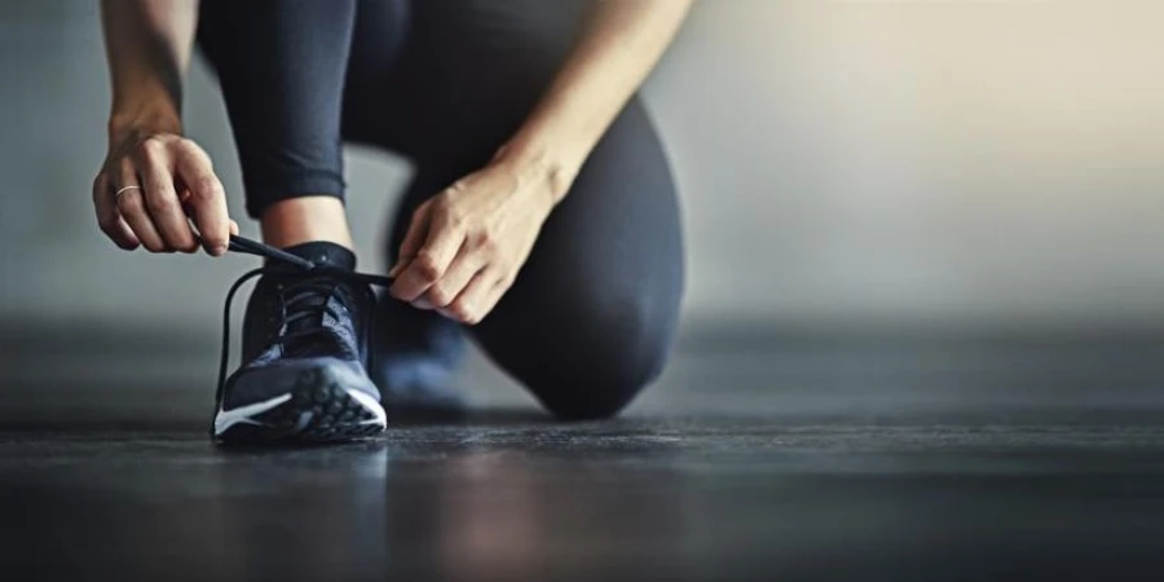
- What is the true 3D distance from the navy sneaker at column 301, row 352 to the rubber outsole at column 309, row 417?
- 5 cm
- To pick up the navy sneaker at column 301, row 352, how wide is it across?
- 9 cm
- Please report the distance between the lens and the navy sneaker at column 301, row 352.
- 120 cm
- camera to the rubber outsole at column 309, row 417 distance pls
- 117 cm
